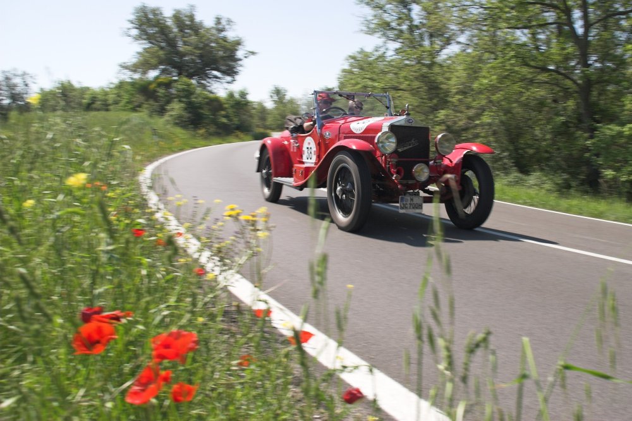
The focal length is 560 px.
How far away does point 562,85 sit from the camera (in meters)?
14.3

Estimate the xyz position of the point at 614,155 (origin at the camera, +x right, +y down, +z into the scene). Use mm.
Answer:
(6478, -1186, 12133)

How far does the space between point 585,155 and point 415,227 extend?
7414 mm

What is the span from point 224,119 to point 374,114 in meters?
34.1

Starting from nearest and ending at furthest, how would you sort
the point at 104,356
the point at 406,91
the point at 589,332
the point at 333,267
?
the point at 104,356, the point at 589,332, the point at 333,267, the point at 406,91

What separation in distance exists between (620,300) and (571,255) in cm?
162

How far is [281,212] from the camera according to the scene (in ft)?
27.6

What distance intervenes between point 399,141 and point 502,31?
28.2ft

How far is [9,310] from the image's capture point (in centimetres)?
246

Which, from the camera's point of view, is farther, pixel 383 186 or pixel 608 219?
pixel 608 219

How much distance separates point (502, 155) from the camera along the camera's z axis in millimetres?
15609

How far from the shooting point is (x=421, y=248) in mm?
6141

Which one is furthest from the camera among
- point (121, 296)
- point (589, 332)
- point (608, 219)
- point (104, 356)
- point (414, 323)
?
point (608, 219)

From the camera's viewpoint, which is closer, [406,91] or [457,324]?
[457,324]

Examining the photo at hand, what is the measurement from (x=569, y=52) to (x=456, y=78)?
4133 mm

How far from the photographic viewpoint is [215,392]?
2.18 metres

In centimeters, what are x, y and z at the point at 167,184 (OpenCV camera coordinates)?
(-283, -49, 1065)

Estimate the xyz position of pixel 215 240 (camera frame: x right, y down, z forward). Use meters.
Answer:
(-1.02, 0.30, 5.64)

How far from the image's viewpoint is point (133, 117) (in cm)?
540

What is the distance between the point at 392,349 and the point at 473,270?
2217mm

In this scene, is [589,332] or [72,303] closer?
[72,303]

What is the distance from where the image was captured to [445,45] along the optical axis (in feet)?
60.6

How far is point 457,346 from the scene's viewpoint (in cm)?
335
